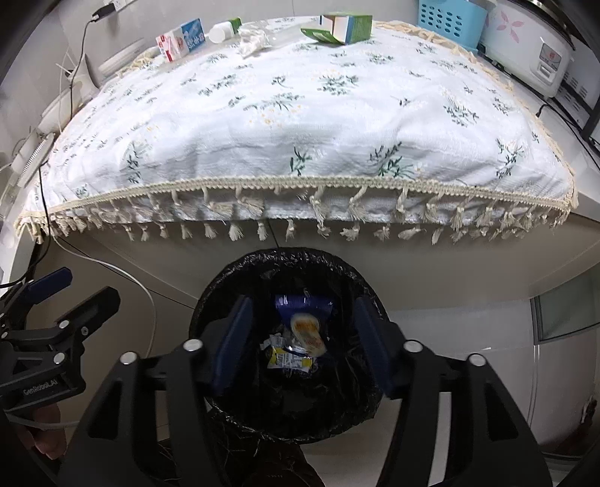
Would you say point (269, 369) is behind point (379, 338), depth-wise, from the camera's view?
Yes

So how far away from us is point (276, 436) in this picture?
22.3 cm

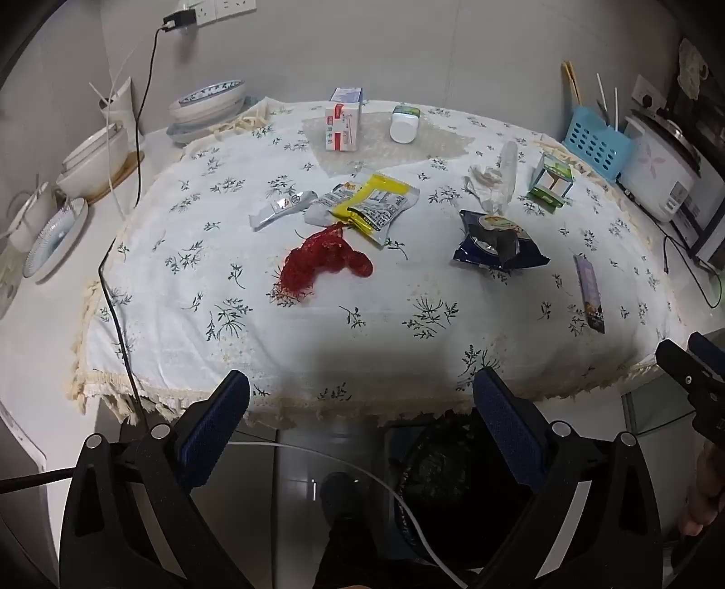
Would you say point (194, 137) is behind point (462, 296), depth-wise, from the camera's view?
Yes

So how far away from us is point (188, 400) in this picture?
18.3 cm

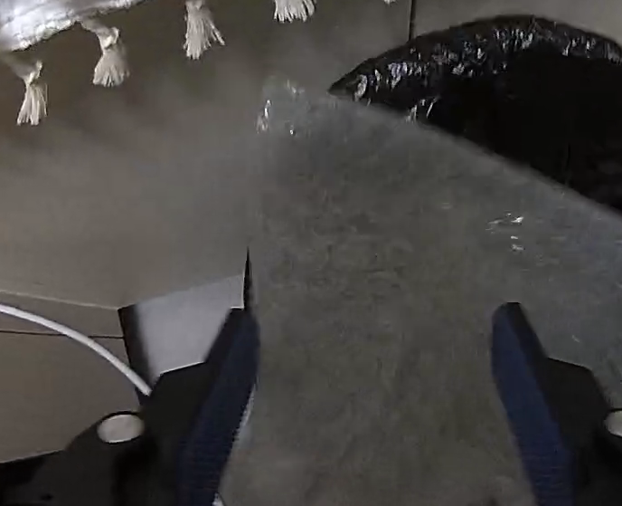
Would you say point (61, 109) is behind point (181, 278), depth-wise, from the camera's view?
No

So how far away from us is point (160, 333) in this picture?
89.6 cm

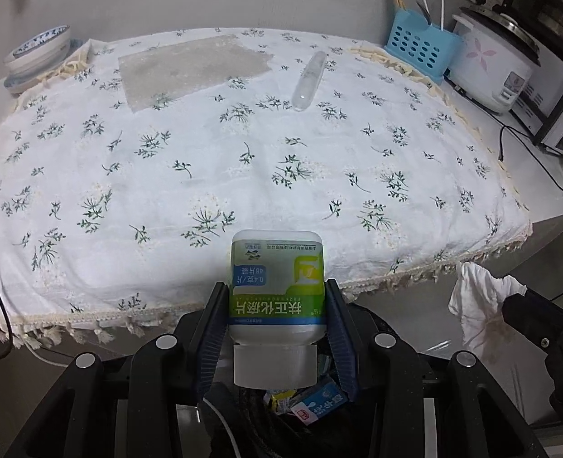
Would you say point (466, 317) is behind point (80, 124), depth-wise, from the camera's view?
No

So how far away from us is point (399, 262) in this picture?
25.7 cm

